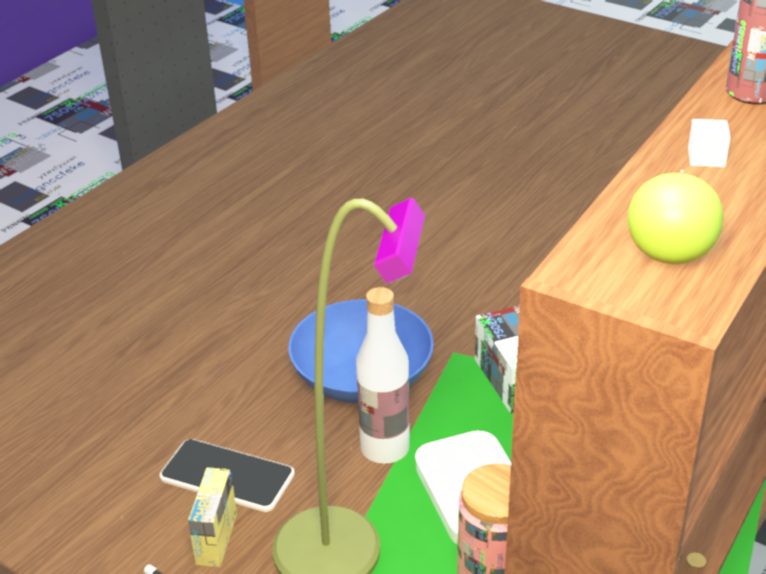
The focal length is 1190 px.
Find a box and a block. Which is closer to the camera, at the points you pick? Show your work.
Box: at (213, 517), depth ≈ 127.2 cm
Block: at (709, 143), depth ≈ 105.0 cm
Depths: 105.0 < 127.2
Answer: block
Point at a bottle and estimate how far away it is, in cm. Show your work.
Pixel: (382, 384)
Opposite edges: (357, 376), (407, 374)
Span in pixels = √((407 - 357)² + (376 - 374)²) = 50 px
True span ≈ 5.7 cm
Depth = focal length × true span / span in pixels = 1190 × 5.7 / 50 = 135.7 cm
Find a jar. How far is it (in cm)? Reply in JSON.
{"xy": [484, 519], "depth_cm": 117.3}
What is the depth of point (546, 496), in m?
1.042
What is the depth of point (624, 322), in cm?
89.1
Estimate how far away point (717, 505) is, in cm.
134.7
